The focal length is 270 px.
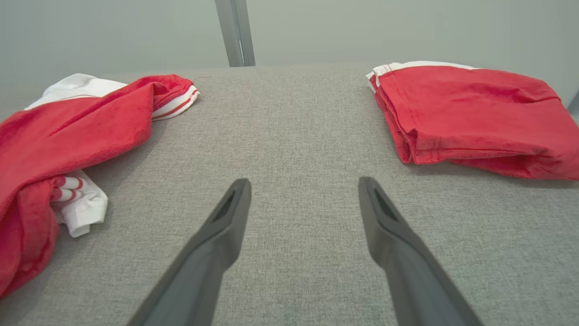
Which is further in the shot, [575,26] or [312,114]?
[575,26]

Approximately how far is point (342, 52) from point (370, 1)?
5.00 inches

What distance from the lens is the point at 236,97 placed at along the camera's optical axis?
330 millimetres

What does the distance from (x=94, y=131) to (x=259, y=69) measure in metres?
0.23

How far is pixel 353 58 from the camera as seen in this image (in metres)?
0.69

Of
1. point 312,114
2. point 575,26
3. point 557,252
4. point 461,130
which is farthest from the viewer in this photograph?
point 575,26

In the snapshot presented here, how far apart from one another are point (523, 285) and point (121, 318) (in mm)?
249

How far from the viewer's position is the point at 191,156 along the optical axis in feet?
0.84

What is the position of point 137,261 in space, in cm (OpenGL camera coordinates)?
(-10.5, -6.8, -18.6)

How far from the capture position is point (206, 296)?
0.07 metres

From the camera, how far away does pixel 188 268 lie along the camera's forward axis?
7.0cm

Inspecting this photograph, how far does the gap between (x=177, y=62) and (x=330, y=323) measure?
28.97 inches

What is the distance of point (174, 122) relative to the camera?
0.979 feet

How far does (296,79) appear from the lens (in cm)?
36.1

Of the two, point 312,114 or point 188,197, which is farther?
point 312,114

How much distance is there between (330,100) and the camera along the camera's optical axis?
31.6cm

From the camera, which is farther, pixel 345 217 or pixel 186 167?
pixel 186 167

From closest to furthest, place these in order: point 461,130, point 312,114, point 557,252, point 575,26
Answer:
1. point 557,252
2. point 461,130
3. point 312,114
4. point 575,26

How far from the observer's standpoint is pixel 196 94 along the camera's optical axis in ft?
1.06

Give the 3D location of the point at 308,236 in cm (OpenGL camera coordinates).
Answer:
(1.4, -5.3, -19.1)

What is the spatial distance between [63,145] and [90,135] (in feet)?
0.06

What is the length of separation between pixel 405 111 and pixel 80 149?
27.4 cm

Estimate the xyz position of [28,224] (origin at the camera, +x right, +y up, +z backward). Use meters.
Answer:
(-0.164, -0.038, -0.166)
